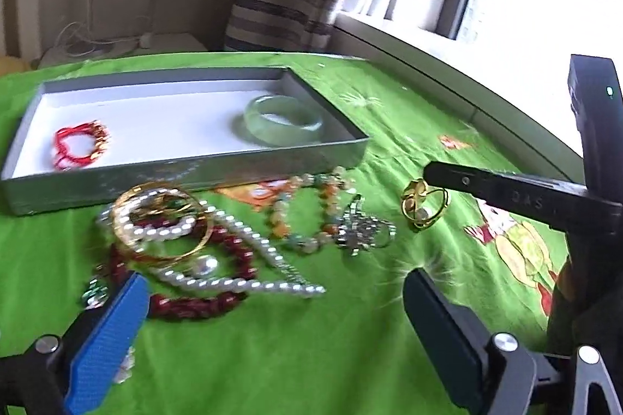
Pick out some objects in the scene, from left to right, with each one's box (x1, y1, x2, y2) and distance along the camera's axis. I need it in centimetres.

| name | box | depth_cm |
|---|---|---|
| gray shallow box | [1, 67, 368, 215] | 30.9 |
| red string bracelet | [53, 121, 109, 170] | 23.1 |
| green gem jewelry | [80, 266, 109, 309] | 16.0 |
| gold ring-shaped jewelry | [111, 182, 214, 267] | 20.8 |
| green jade bangle | [244, 95, 323, 147] | 34.9 |
| green gem jewelry | [269, 167, 355, 254] | 27.3 |
| silver brooch | [335, 195, 396, 256] | 24.2 |

